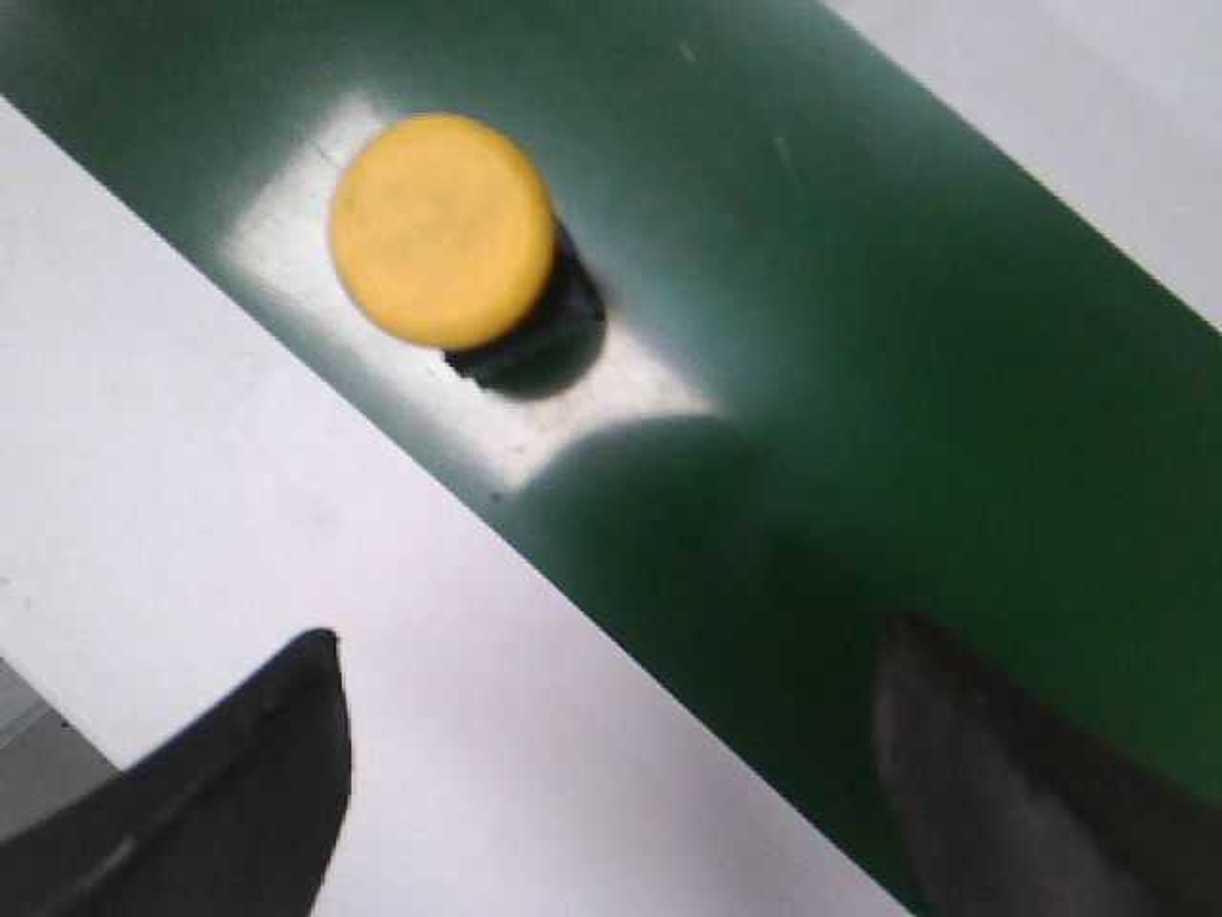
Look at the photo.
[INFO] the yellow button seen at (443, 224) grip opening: 1.7 in
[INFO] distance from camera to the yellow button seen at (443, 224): 6.8 in
